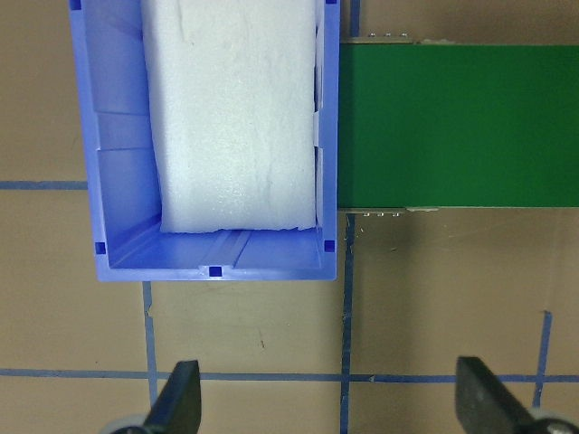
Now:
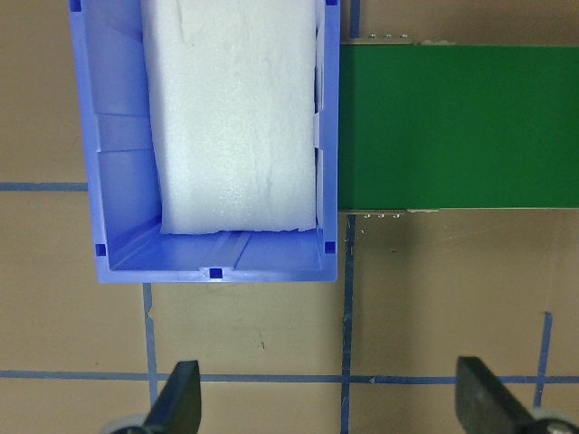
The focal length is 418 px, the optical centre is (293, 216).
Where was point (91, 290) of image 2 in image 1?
[91, 289]
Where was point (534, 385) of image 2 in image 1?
[533, 384]
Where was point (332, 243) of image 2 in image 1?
[331, 242]
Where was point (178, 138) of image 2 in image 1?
[178, 137]
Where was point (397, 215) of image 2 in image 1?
[397, 214]
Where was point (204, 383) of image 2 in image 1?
[203, 382]
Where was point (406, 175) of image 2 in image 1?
[406, 174]
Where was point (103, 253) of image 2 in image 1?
[103, 251]
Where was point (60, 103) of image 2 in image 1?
[60, 102]
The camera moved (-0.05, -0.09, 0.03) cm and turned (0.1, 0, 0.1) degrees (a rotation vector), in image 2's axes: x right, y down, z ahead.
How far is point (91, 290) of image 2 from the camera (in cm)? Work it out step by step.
In image 1: (91, 289)
Lens distortion: small
Corrected for the turn = (91, 289) rotated by (-0.1, 0, -0.1) degrees = (91, 290)
Disparity in x = 91 − 91 = 0 px, too small to triangulate
Depth ≈ 49.3 cm
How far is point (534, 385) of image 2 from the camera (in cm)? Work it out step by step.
In image 1: (533, 384)
Lens distortion: small
Corrected for the turn = (533, 384) rotated by (-0.1, 0, -0.1) degrees = (533, 384)
Disparity in x = 533 − 534 = -1 px, too small to triangulate
Depth ≈ 51.4 cm
